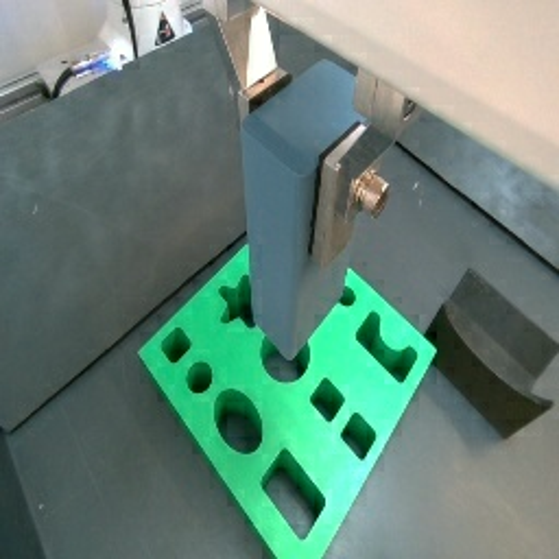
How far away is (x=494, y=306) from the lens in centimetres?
42.5

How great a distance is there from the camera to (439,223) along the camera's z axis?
0.531 meters

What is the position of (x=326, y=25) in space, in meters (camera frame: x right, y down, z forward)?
(0.012, -0.044, 0.078)

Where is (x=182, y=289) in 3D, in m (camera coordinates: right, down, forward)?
(-0.121, 0.007, 0.457)

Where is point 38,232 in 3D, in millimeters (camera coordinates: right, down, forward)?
(-273, -43, 394)

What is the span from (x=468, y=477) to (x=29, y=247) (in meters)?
0.524

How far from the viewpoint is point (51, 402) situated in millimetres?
383

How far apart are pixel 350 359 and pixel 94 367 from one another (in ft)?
0.975

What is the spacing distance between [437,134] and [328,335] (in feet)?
1.389

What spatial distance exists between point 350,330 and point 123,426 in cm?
26.4

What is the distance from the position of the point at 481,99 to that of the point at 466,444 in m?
0.397

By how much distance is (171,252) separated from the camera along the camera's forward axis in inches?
17.62

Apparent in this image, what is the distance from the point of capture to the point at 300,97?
0.435 ft

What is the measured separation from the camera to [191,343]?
36.9cm

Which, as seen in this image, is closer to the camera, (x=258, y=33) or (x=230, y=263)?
(x=258, y=33)

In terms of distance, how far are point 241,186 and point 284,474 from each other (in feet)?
0.971

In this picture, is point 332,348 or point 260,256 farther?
point 332,348

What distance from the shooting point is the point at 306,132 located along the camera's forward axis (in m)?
0.123

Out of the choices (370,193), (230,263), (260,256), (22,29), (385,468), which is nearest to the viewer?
(370,193)

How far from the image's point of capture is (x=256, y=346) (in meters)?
0.370

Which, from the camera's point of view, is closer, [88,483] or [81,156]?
[88,483]

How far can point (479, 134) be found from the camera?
66mm

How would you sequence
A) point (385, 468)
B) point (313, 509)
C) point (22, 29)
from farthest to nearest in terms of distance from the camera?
1. point (22, 29)
2. point (385, 468)
3. point (313, 509)
